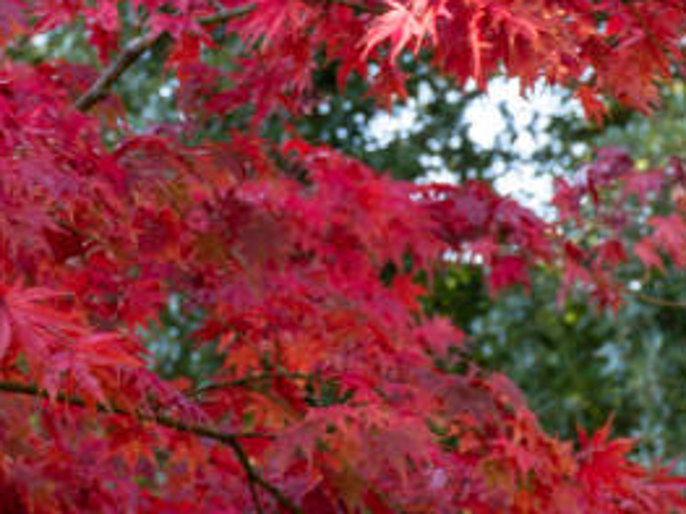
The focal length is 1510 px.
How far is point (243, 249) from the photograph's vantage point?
110 inches

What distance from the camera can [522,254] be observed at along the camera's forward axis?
337cm

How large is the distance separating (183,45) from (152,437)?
77 cm

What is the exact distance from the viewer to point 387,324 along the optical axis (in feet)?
9.89

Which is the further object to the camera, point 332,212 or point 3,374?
point 332,212

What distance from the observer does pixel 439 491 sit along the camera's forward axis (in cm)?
264

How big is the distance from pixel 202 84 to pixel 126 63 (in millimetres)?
364

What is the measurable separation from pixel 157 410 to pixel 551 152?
4.58m

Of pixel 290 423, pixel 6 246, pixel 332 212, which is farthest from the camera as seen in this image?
pixel 332 212

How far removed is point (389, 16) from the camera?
213 centimetres

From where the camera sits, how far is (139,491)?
2.72m

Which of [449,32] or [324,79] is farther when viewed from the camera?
[324,79]

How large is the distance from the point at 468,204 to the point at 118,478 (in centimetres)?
106

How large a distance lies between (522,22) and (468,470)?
2.92 ft

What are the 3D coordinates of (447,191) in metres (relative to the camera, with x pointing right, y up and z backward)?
(0.23, 0.15, -3.41)

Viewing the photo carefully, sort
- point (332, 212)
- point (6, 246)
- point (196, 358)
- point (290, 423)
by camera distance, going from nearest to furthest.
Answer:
1. point (6, 246)
2. point (290, 423)
3. point (332, 212)
4. point (196, 358)

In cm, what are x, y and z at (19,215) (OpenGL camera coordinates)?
(-45, 6, -208)

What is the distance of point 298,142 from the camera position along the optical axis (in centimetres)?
310

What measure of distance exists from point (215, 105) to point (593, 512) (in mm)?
1083

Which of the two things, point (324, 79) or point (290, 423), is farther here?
point (324, 79)

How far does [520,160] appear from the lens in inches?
269

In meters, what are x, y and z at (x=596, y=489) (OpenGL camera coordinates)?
(0.44, -0.41, -2.70)

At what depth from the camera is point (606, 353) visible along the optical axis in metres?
5.81
